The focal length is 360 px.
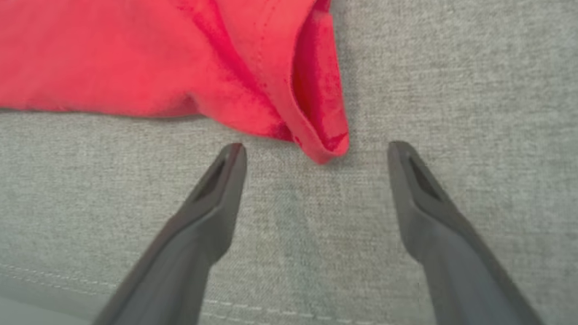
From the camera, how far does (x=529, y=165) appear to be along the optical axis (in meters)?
0.089

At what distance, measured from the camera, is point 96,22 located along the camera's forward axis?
0.526 feet

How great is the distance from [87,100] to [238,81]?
8.0 cm

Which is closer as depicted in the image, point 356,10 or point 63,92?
point 356,10

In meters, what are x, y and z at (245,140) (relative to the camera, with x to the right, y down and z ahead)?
(-0.015, -0.008, 0.125)

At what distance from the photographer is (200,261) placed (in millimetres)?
76

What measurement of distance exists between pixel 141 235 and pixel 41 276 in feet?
0.221

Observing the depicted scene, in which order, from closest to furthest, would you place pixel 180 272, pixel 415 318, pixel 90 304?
pixel 180 272
pixel 415 318
pixel 90 304

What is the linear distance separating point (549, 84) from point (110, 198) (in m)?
0.159

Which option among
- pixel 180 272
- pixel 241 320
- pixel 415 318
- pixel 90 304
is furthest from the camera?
pixel 90 304

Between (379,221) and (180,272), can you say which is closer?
(180,272)

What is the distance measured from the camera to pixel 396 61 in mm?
104

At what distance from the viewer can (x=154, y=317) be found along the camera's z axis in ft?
0.206

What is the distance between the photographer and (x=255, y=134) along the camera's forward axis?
0.112 meters

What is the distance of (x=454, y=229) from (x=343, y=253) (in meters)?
0.041

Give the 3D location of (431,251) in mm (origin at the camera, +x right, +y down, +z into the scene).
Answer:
(30, 19, 76)

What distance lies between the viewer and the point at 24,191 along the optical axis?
0.588 feet

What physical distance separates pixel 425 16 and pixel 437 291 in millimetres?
76

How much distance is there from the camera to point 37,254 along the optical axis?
0.570ft

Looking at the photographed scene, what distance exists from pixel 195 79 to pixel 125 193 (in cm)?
6.1

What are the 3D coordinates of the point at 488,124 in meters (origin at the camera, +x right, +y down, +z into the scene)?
(0.054, -0.010, 0.093)

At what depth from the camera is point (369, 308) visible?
106 millimetres

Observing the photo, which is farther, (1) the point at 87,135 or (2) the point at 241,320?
(1) the point at 87,135
